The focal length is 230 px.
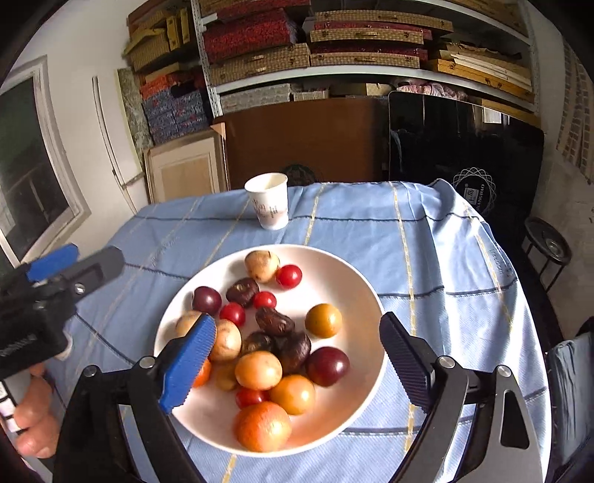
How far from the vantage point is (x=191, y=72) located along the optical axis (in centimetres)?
112.2

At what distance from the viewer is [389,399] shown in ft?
0.58

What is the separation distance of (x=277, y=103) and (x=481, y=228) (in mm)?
1104

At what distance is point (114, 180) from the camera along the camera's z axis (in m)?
1.05

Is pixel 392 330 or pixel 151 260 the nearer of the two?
pixel 392 330

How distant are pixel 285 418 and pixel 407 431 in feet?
0.39

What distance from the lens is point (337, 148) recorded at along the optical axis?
1056 millimetres

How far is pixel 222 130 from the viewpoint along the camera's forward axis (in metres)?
1.06

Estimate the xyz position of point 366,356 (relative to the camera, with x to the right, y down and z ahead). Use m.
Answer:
(0.065, 0.099, 0.198)

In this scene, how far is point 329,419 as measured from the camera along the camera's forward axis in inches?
6.11

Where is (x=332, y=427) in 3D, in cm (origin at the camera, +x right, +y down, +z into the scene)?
(2.7, 13.8, 14.2)

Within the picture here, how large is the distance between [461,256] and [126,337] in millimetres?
525

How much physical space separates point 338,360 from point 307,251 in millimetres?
153

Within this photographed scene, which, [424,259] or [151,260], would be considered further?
[151,260]

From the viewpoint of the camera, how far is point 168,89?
1.01 metres

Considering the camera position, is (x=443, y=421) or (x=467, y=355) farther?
(x=467, y=355)

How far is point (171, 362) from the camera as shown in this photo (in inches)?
2.77

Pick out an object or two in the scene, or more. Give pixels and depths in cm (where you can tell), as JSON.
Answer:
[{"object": "white paper cup", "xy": [268, 204], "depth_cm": 36.7}, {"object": "dark round stool", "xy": [549, 245]}, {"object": "white plate", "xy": [334, 268], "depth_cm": 27.8}]
